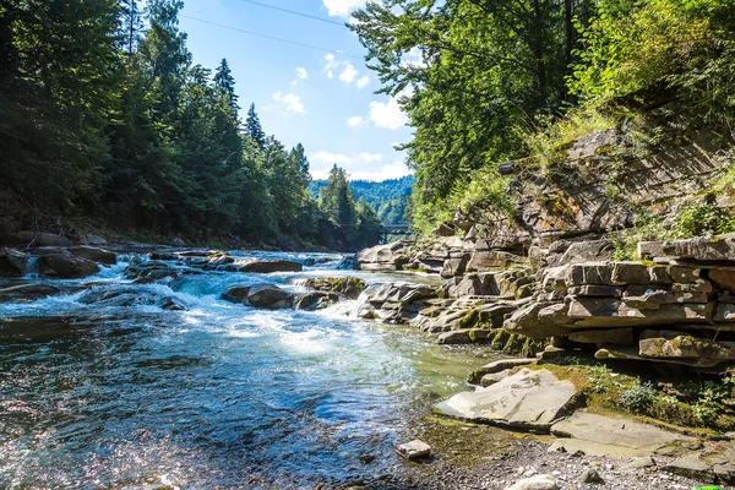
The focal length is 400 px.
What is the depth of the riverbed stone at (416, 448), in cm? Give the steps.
Edge pixels: (397, 453), (431, 447)
Physical size ≈ 30.8 cm
Size in pixels = √((431 - 397)² + (453 - 447)²) = 35 px
Depth = focal length · physical size / size in pixels = 400 · 30.8 / 35 = 352.0 cm
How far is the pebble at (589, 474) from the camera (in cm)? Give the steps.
Edge pixels: (578, 479), (603, 479)
Physical size ≈ 19.0 cm
Size in pixels = 603 - 578 = 25 px
Depth = focal length · physical size / size in pixels = 400 · 19.0 / 25 = 304.0 cm
